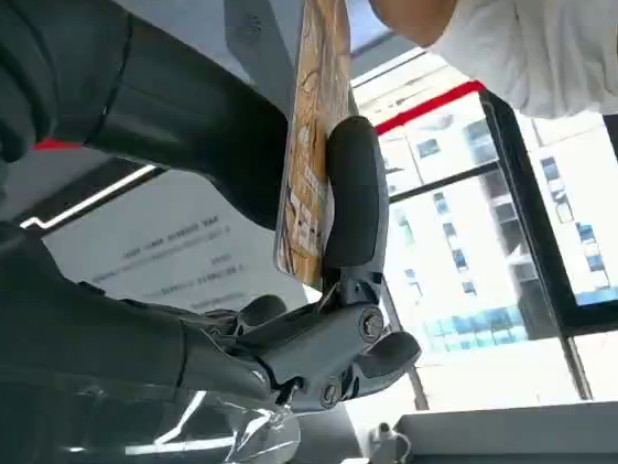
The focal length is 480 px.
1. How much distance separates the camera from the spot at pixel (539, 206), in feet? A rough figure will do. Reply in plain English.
Roughly 10 feet.
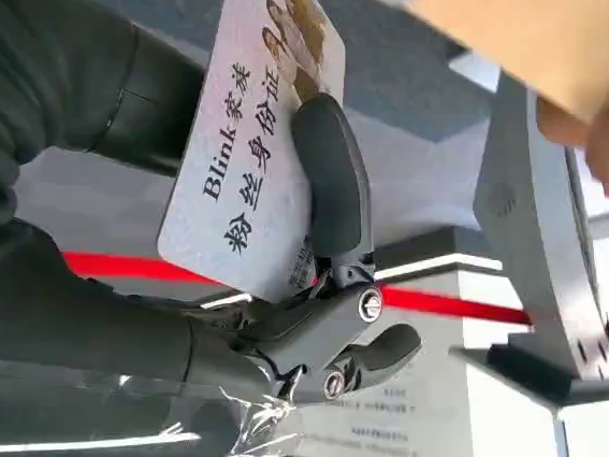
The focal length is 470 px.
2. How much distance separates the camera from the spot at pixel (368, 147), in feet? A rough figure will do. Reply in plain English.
Roughly 7 feet.
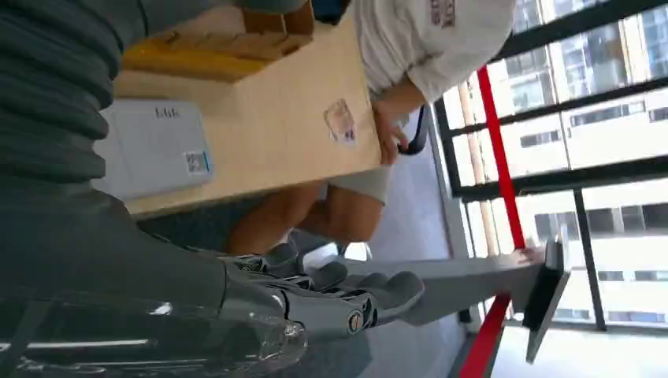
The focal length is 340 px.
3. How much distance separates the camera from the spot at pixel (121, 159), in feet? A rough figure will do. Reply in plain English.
Roughly 1 foot.
